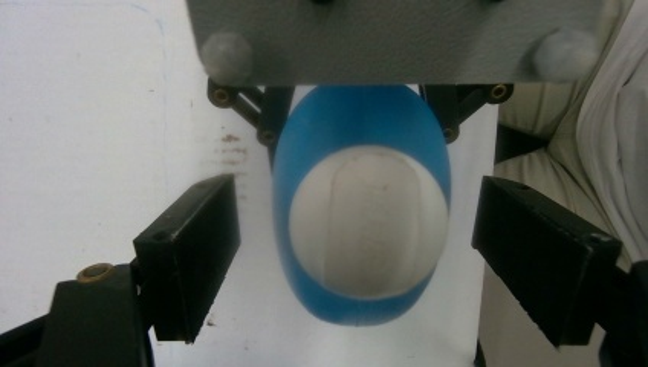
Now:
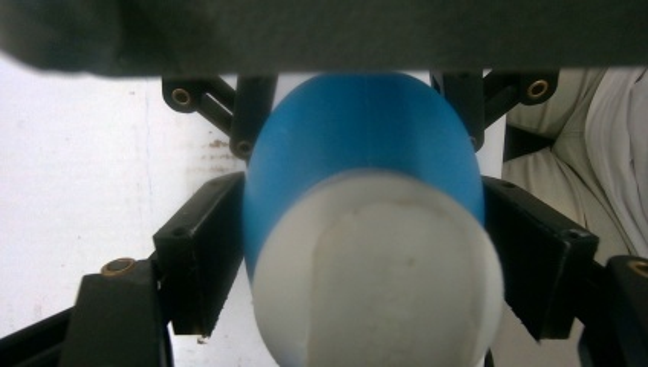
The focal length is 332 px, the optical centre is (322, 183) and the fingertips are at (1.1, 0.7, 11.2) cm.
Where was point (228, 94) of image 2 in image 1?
[258, 95]
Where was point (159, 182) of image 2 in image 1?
[175, 173]
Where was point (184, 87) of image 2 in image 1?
[224, 88]
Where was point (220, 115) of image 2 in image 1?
[250, 111]
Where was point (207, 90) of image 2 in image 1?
[240, 92]
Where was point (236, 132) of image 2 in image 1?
[262, 124]
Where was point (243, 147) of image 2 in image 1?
[268, 136]
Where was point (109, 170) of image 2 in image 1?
[128, 161]
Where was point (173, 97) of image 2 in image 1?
[215, 95]
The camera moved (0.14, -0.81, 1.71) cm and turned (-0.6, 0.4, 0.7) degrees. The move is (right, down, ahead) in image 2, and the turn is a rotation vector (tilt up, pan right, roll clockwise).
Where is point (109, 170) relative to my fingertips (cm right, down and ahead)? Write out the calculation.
Match in image 1: (128, 161)
Lens distortion: small, but the parallax is too slight for a reliable depth
Estimated depth ≈ 28.8 cm
Right of the camera ≈ -18.7 cm
Down from the camera ≈ -1.1 cm
From the fingertips = (right, down, depth) - fingertips = (-18.7, -1.1, 28.8) - (1.1, 0.7, 11.2) = (-19.8, -1.8, 17.6) cm
Would the fingertips close on that exact spot? no
